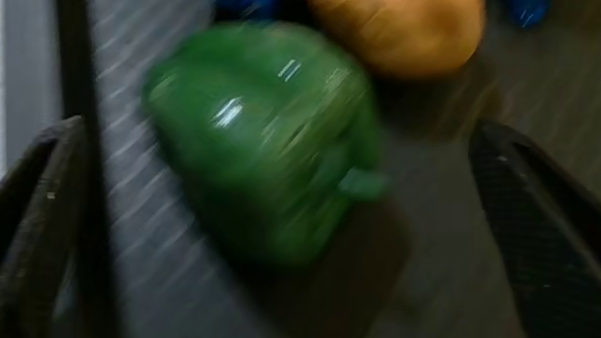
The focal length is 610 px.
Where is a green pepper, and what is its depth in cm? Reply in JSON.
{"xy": [256, 96], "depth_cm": 20.3}
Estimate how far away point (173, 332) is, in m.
0.237
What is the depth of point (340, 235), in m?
0.250
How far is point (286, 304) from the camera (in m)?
0.239
